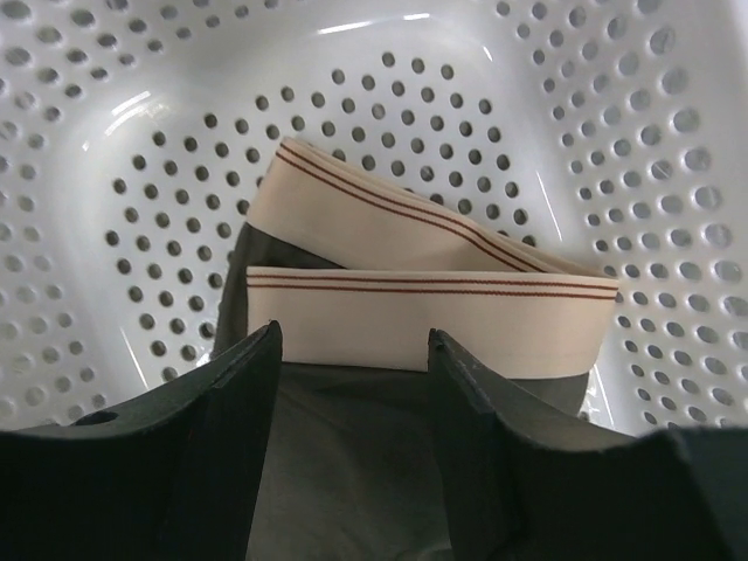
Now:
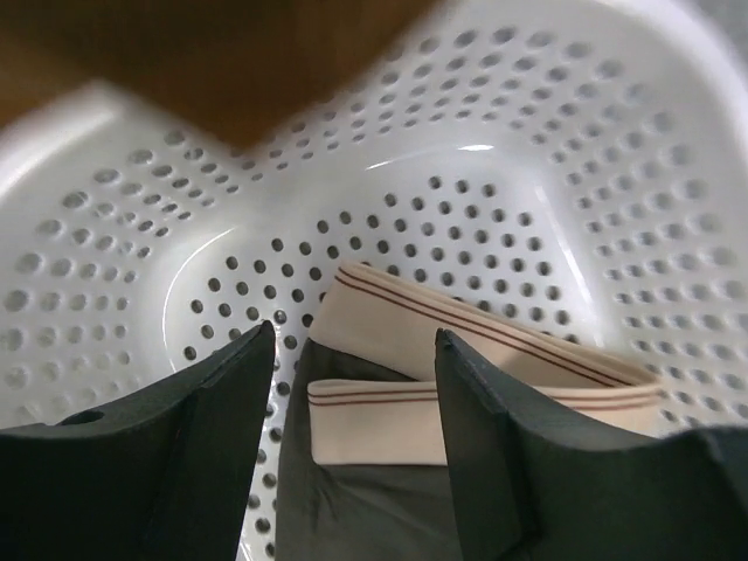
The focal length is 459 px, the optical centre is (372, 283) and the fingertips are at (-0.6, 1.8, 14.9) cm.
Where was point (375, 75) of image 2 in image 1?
out of view
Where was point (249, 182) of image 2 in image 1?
[174, 39]
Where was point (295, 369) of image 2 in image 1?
[228, 261]
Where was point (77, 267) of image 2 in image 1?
out of view
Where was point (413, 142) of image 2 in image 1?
[362, 7]
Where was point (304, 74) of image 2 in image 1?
out of view
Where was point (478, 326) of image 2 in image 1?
[430, 215]
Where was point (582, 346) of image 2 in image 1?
[540, 249]
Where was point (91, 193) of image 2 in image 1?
out of view
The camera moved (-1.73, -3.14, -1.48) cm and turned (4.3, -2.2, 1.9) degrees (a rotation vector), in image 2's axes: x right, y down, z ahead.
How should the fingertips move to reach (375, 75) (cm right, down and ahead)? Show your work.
In image 1: out of view, so can't triangulate
Depth by eye ≈ 14.6 cm
Right of the camera = (x - centre x) × depth / focal length = (375 - 372) × 14.6 / 459 = 0.1 cm
Down from the camera = (y - centre y) × depth / focal length = (75 - 283) × 14.6 / 459 = -6.6 cm
Offset = (right, down, depth) - fingertips = (0.1, -6.6, 14.6) - (-0.6, 1.8, 14.9) = (0.7, -8.4, -0.3) cm
Between the fingers? no
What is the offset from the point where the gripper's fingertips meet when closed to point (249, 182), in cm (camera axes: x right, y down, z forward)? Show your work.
In image 1: (174, 39)
Lens distortion: small
Without the rotation = (174, 39) rotated by (-4.3, 2.2, -1.9) degrees = (194, 91)
Disparity in y = 91 - 182 = -91 px
Pixels from centre = 91 - 283 = -192 px
Depth = (focal length × move down - pixels from centre × move ahead) / disparity = (459 × (-3.14) - (-192) × (-1.48)) / (-91) = (-1441.26 - 284.16) / (-91) = -1725.42 / (-91) = 19.0 cm
Right of the camera = (x - centre x) × depth / focal length = (249 - 372) × 19.0 / 459 = -5.1 cm
Down from the camera = (y - centre y) × depth / focal length = (182 - 283) × 19.0 / 459 = -4.2 cm
Offset = (right, down, depth) - fingertips = (-5.1, -4.2, 19.0) - (-0.6, 1.8, 14.9) = (-4.5, -6.0, 4.1) cm
Between the fingers? no
